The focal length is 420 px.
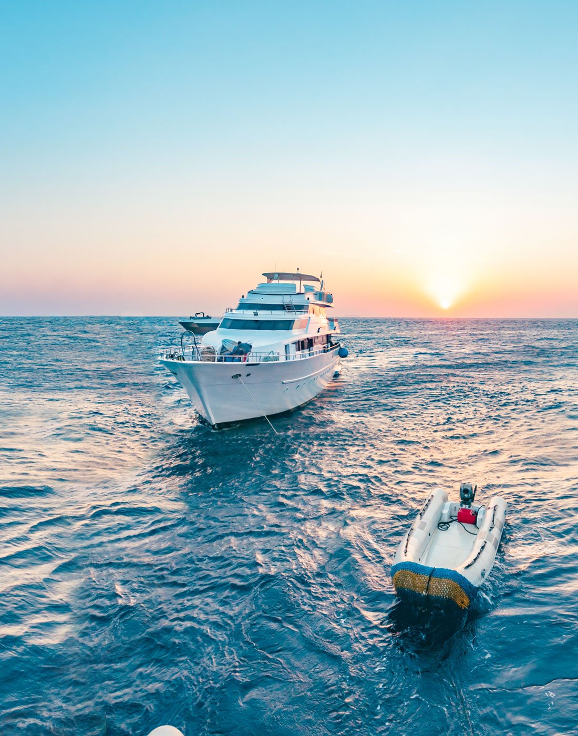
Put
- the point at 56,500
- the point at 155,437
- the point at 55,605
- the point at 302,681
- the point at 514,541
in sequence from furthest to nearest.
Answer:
the point at 155,437
the point at 56,500
the point at 514,541
the point at 55,605
the point at 302,681

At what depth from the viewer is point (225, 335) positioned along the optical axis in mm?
26578

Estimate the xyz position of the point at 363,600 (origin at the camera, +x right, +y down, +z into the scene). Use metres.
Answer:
(1.82, 5.70, 10.37)

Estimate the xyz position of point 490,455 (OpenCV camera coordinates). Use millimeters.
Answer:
(9810, 4233, 20578)

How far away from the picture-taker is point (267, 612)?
10016 mm

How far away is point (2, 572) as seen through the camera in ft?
36.8

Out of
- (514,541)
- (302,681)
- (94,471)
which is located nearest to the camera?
(302,681)

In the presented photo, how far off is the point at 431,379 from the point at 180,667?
1509 inches

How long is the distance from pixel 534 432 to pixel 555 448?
2.67 m

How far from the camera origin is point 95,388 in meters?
35.4

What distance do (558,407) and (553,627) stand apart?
24201 mm

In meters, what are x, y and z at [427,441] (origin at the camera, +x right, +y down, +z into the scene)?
(7.53, 3.99, 23.00)

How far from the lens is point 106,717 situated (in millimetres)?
7285

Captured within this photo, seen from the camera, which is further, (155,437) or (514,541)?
(155,437)

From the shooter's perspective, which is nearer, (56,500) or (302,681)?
(302,681)

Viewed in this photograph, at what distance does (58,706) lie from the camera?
7.50 metres

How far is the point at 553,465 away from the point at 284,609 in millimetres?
14877

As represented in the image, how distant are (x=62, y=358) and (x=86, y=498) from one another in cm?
4286

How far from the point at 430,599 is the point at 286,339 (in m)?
17.9

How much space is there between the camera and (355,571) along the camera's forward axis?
1157 cm

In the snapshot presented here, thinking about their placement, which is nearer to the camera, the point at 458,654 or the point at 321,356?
the point at 458,654

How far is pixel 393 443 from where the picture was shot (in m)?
22.6

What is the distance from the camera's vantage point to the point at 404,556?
10352 millimetres
